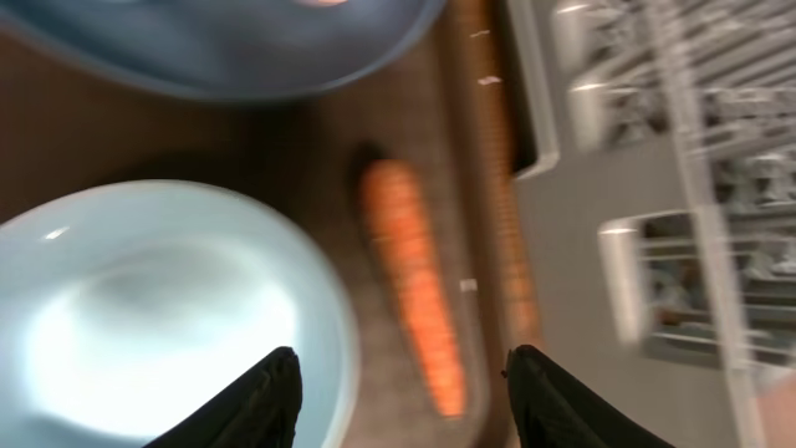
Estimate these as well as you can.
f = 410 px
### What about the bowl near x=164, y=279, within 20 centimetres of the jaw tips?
yes

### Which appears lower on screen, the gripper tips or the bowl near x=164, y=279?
the gripper tips

